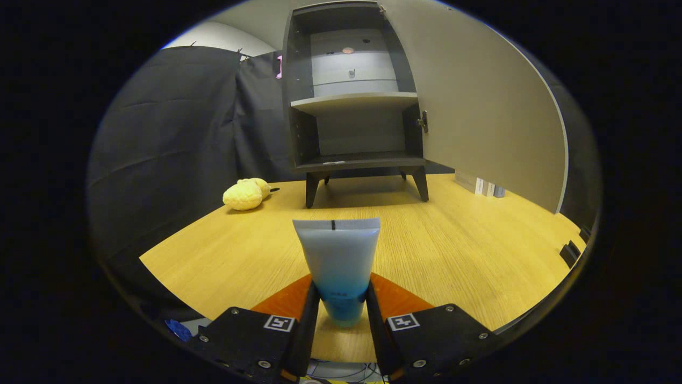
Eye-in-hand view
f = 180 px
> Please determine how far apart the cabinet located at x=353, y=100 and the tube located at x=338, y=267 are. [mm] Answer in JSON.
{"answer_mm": 426}
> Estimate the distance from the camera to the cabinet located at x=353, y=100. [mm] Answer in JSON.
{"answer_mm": 384}
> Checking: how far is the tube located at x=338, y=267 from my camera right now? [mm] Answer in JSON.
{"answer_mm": 95}
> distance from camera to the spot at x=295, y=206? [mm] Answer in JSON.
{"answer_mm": 514}
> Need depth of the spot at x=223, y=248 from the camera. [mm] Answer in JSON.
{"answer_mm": 298}
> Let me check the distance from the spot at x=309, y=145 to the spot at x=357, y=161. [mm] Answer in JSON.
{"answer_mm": 187}
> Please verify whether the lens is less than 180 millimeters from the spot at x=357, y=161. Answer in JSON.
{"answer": false}
